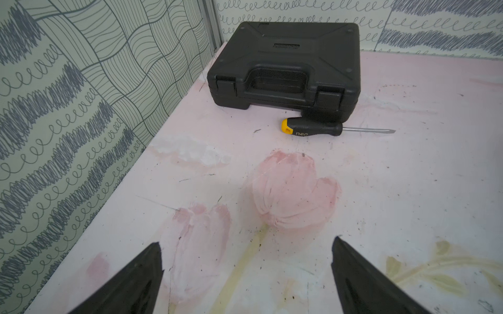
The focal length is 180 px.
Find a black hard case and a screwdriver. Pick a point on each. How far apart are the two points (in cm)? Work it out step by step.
Black hard case: at (285, 68), depth ≈ 26.9 cm
Screwdriver: at (313, 129), depth ≈ 25.9 cm
Offset in the image plane ≈ 9.7 cm
Depth offset = 26.9 - 25.9 = 1.0 cm
Straight-line distance = √(offset in the image plane² + depth offset²) = √(9.7² + 1.0²) = 9.8 cm
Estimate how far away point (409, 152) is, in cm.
23.9
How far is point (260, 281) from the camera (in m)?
0.184
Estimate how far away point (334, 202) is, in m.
0.217
